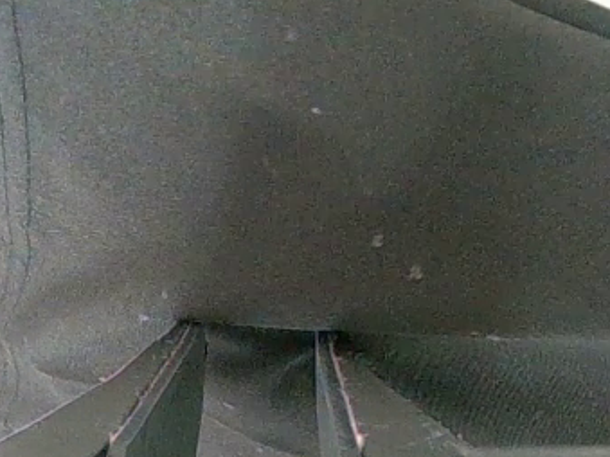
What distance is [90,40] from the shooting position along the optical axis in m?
0.153

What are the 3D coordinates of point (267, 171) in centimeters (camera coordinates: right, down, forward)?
(-0.8, -1.2, 15.0)

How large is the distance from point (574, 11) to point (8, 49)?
0.122 metres

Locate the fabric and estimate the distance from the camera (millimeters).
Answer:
(405, 146), 135 millimeters

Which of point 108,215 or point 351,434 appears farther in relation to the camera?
point 108,215

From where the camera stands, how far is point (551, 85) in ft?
0.406

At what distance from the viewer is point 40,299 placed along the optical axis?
20.7 centimetres

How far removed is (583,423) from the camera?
6.01 inches

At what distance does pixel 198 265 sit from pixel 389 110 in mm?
62

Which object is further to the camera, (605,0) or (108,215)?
(108,215)

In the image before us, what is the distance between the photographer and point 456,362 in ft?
0.514

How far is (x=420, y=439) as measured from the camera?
0.281 feet

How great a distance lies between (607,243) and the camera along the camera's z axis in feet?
0.435

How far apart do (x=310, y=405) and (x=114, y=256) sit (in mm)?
62

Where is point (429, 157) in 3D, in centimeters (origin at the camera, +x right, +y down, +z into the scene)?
(2.3, -1.3, 13.5)

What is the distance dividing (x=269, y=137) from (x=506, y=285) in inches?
2.21

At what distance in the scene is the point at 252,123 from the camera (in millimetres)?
146

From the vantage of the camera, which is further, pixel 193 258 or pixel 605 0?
pixel 193 258
